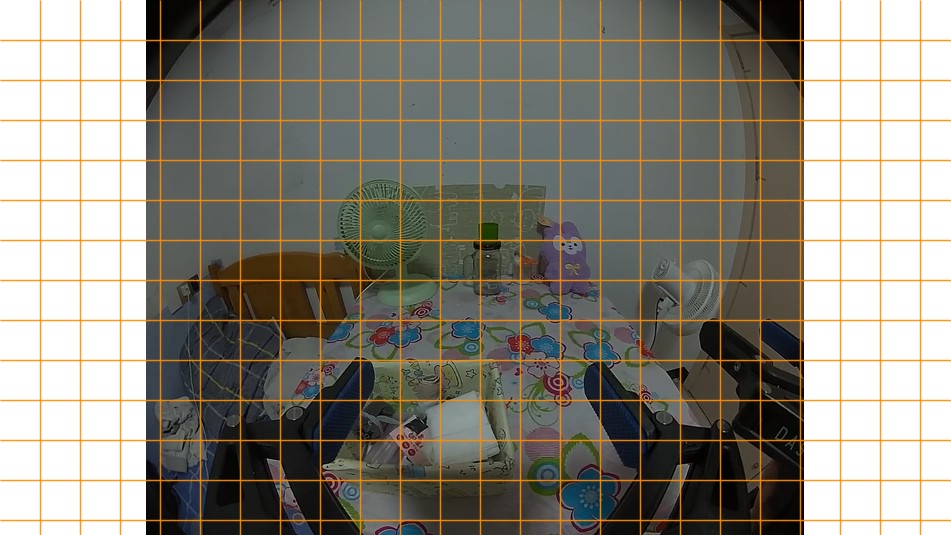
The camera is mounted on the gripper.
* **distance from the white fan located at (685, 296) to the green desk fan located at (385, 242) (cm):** 92.8
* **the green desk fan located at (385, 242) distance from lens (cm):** 52.7
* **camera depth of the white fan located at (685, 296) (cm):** 64.9
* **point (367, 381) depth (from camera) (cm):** 10.3
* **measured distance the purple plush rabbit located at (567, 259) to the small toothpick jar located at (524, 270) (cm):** 12.8
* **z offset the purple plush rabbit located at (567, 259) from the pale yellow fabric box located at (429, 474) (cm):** 49.1
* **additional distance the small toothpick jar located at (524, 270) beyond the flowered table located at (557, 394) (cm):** 35.3
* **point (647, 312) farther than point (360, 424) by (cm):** 66.5
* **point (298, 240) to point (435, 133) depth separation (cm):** 10.9
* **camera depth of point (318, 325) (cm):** 86.1
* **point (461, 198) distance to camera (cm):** 71.3
